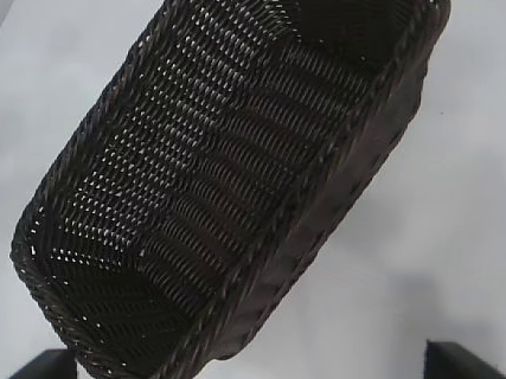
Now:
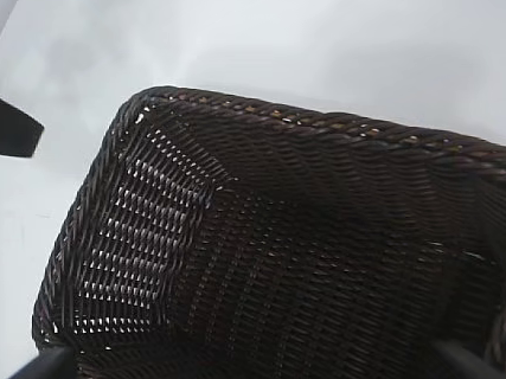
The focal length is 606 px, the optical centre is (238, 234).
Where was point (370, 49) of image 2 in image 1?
hidden
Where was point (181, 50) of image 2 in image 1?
hidden
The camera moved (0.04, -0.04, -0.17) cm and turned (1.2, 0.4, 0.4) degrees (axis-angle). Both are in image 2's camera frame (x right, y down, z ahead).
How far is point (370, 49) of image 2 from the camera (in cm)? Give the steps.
Match in image 1: hidden, so can't triangulate
Depth ≈ 46.1 cm
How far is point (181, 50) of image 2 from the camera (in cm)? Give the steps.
Match in image 1: hidden, so can't triangulate
Depth ≈ 57.0 cm
